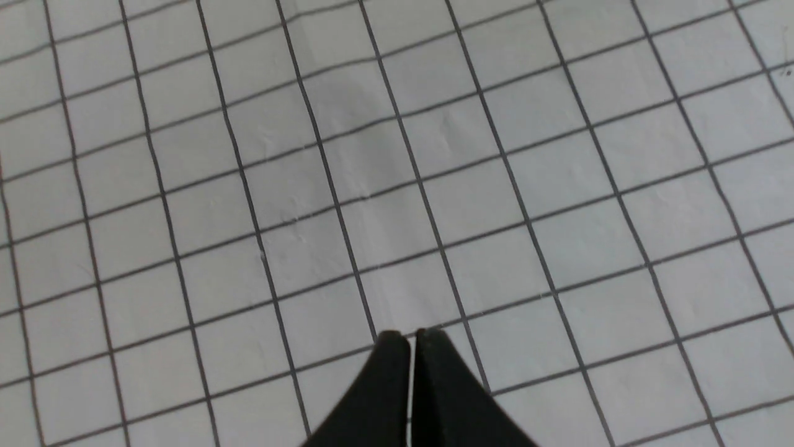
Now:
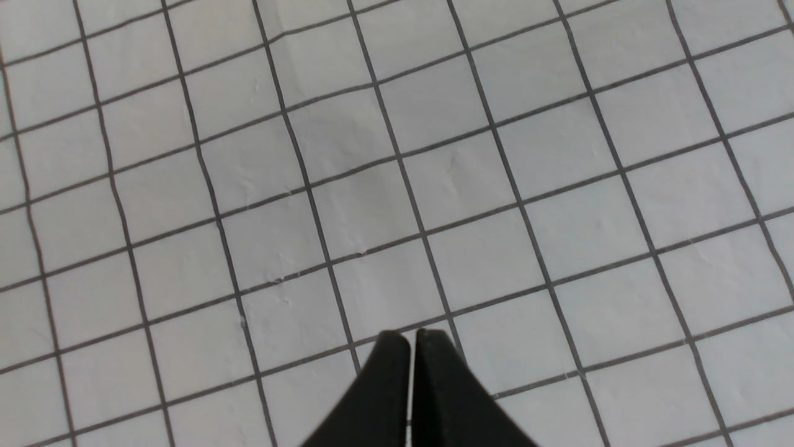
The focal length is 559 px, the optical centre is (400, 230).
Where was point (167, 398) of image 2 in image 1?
[195, 320]
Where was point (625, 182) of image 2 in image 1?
[593, 136]
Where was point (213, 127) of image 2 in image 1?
[237, 93]
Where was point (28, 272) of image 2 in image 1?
[73, 215]
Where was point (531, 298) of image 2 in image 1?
[512, 233]
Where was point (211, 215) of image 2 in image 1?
[235, 166]
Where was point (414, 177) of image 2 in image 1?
[412, 133]
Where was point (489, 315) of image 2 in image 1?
[475, 248]
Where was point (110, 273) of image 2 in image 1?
[145, 216]
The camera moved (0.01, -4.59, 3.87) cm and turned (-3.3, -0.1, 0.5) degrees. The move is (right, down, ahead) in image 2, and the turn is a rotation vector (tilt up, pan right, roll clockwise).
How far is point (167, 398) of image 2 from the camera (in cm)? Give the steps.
In image 1: (195, 320)
Lens distortion: small
Corrected for the turn = (195, 320) rotated by (3.3, 0.1, -0.5) degrees = (198, 289)
Parallax in y = 289 − 398 = -109 px
Pixels from centre = 289 − 230 = 59 px
Depth = (focal length × move down − pixels from centre × move ahead) / parallax = (559 × (-4.59) − 59 × 3.87) / (-109) = (-2565.81 − 228.33) / (-109) = -2794.14 / (-109) = 25.6 cm
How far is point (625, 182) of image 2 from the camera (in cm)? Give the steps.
In image 1: (593, 136)
Lens distortion: small
Corrected for the turn = (593, 136) rotated by (3.3, 0.1, -0.5) degrees = (595, 101)
Parallax in y = 101 − 182 = -81 px
Pixels from centre = 101 − 230 = -129 px
Depth = (focal length × move down − pixels from centre × move ahead) / parallax = (559 × (-4.59) − (-129) × 3.87) / (-81) = (-2565.81 − (-499.23)) / (-81) = -2066.58 / (-81) = 25.5 cm
